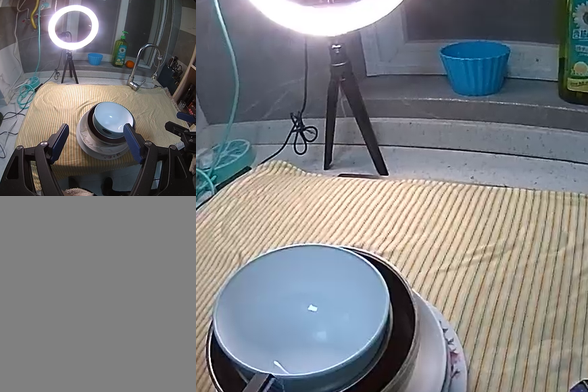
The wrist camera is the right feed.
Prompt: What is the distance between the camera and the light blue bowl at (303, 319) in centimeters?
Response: roughly 24.3 cm

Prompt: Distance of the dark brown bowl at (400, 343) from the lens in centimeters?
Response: roughly 23.0 cm

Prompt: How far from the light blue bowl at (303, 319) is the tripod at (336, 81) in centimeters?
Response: roughly 42.4 cm

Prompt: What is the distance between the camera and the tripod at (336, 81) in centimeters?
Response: roughly 59.2 cm

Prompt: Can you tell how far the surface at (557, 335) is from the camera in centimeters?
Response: roughly 32.5 cm

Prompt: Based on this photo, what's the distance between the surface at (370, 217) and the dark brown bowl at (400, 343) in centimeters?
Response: roughly 27.9 cm

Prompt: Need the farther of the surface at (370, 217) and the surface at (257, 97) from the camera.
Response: the surface at (257, 97)

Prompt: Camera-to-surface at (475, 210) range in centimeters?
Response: roughly 48.2 cm

